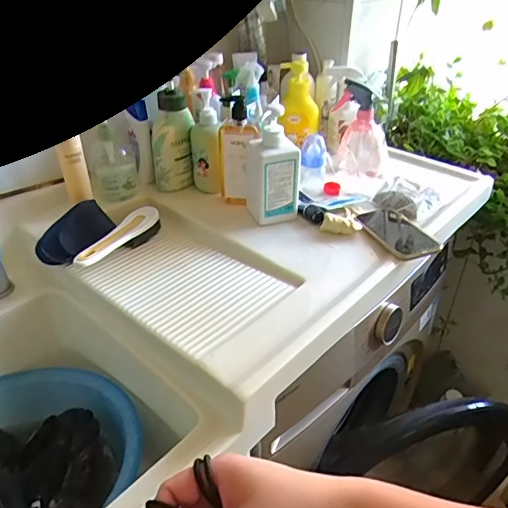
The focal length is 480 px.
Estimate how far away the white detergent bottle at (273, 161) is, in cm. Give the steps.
Edges: (276, 96), (275, 222)
Physical span parallel to the image plane: about 21.1 cm
Apparent span = sqrt((276 - 275)^2 + (222 - 96)^2) = 126 px
Depth = focal length * physical span / apparent span = 480 * 21.1 / 126 = 80.4 cm
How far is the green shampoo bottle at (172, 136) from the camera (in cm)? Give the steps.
Edges: (171, 80), (169, 192)
Physical span parallel to the image plane: about 20.9 cm
Apparent span = sqrt((171 - 169)^2 + (192 - 80)^2) = 112 px
Depth = focal length * physical span / apparent span = 480 * 20.9 / 112 = 89.6 cm
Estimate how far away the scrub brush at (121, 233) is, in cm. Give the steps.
Edges: (74, 264), (156, 208)
Physical span parallel to the image plane: about 16.4 cm
Apparent span = sqrt((156 - 74)^2 + (264 - 208)^2) = 99 px
Depth = focal length * physical span / apparent span = 480 * 16.4 / 99 = 79.5 cm
